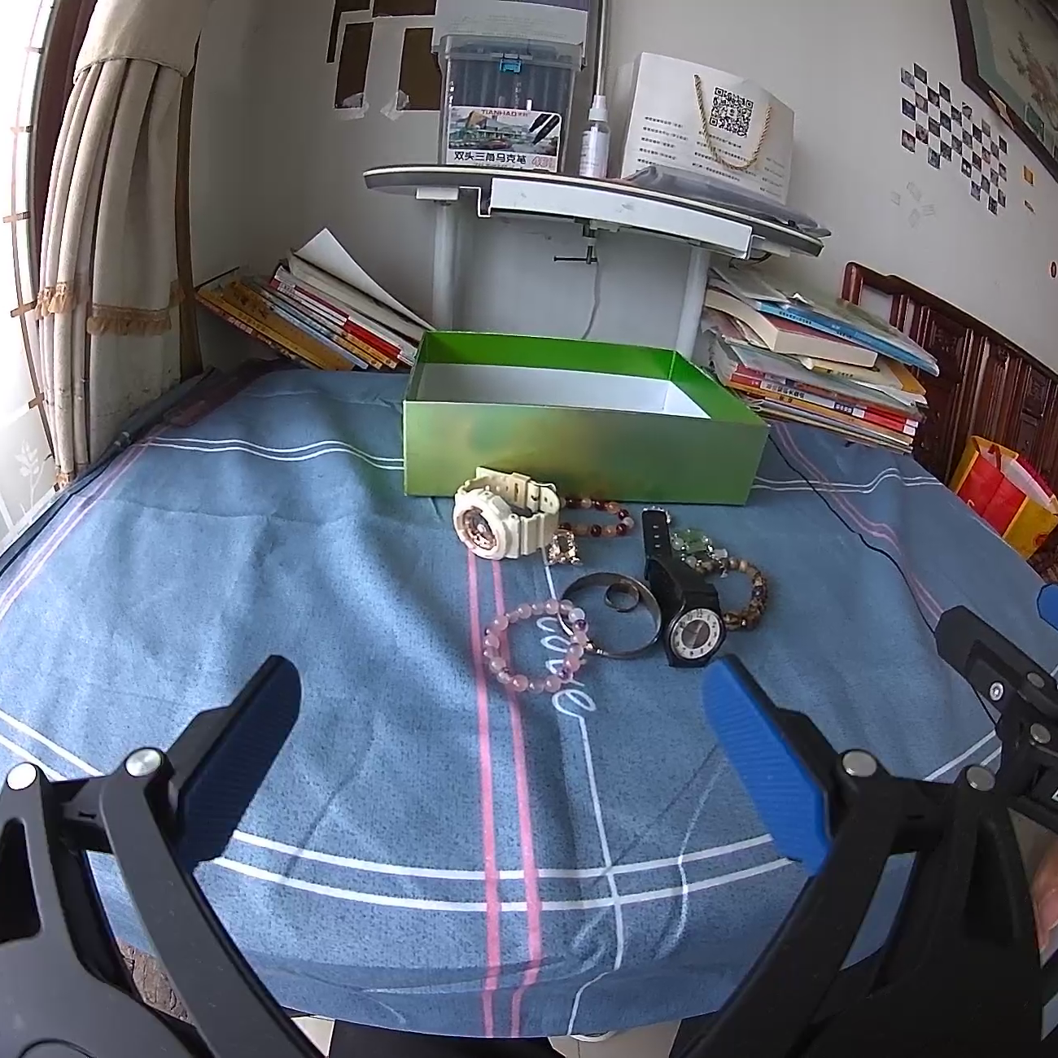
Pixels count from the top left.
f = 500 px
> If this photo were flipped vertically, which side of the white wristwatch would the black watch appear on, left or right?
right
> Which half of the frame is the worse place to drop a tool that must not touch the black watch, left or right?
right
